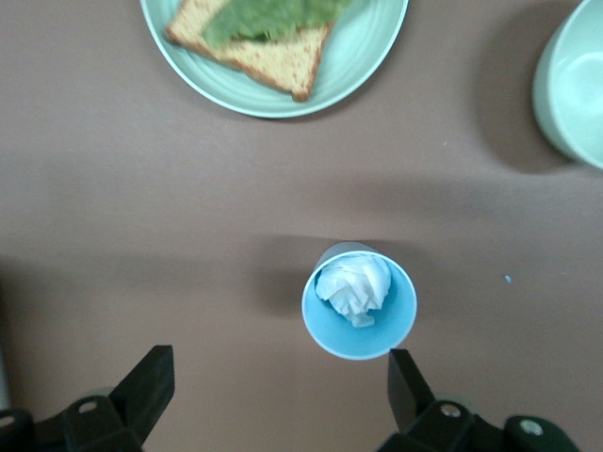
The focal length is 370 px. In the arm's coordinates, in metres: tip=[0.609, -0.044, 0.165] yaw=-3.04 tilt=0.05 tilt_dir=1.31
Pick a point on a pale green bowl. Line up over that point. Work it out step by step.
Pale green bowl: pixel (577, 88)
Going straight down, the gripper lands at: (296, 275)
Gap right in the image ~ 0.225 m
Gap up in the image ~ 0.151 m
Image right, in the arm's axes = (cos(yaw), sin(yaw)) = (cos(-3.04), sin(-3.04)) = (-0.995, -0.101)
Image up, in the arm's axes = (-sin(yaw), cos(yaw)) = (0.101, -0.995)
Move = gap right * image right + gap up * image up = 0.225 * (-0.995, -0.101) + 0.151 * (0.101, -0.995) = (-0.209, -0.173) m
New position = tip + move = (0.609, -0.044) + (-0.209, -0.173) = (0.400, -0.217) m
Distance to move = sqrt((-0.209)**2 + (-0.173)**2) = 0.271 m
Lined up already (within 0.02 m)? 0.271 >= 0.02, so no
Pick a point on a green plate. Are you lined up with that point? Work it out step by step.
Green plate: pixel (378, 56)
Going straight down, the gripper lands at: (296, 275)
Gap right in the image ~ 0.066 m
Gap up in the image ~ 0.173 m
Image right, in the arm's axes = (cos(yaw), sin(yaw)) = (cos(-3.04), sin(-3.04)) = (-0.995, -0.101)
Image up, in the arm's axes = (-sin(yaw), cos(yaw)) = (0.101, -0.995)
Move = gap right * image right + gap up * image up = 0.066 * (-0.995, -0.101) + 0.173 * (0.101, -0.995) = (-0.048, -0.179) m
New position = tip + move = (0.609, -0.044) + (-0.048, -0.179) = (0.561, -0.223) m
Distance to move = sqrt((-0.048)**2 + (-0.179)**2) = 0.185 m
Lined up (within 0.02 m)? 0.185 >= 0.02, so no
